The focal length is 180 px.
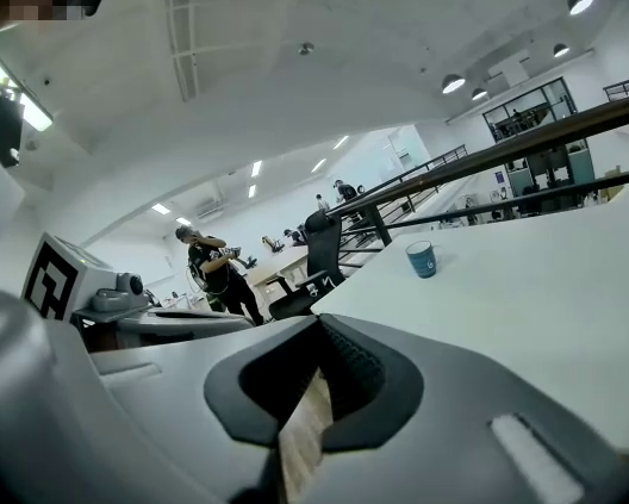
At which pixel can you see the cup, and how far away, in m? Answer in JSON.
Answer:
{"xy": [422, 260], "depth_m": 0.481}

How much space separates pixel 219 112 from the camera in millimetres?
1921

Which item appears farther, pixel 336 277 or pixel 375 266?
pixel 336 277

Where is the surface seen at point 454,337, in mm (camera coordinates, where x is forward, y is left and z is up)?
(287, -270, -177)

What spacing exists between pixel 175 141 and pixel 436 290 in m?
3.005

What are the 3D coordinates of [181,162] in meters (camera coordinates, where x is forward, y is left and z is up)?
(1.890, 1.776, 1.121)

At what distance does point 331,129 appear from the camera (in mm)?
2712

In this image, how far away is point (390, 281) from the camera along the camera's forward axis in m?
0.590

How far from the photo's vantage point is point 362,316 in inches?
19.97

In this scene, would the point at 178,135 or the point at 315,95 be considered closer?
the point at 178,135

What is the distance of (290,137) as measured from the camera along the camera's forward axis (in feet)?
8.080

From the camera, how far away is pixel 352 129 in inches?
113.40

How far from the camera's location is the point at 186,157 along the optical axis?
1.906 metres

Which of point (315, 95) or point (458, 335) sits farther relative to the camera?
point (315, 95)

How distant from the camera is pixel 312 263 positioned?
166.3 cm

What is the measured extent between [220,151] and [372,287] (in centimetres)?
258.0

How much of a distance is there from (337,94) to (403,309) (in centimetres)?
363.1

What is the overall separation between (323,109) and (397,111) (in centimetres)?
209.6
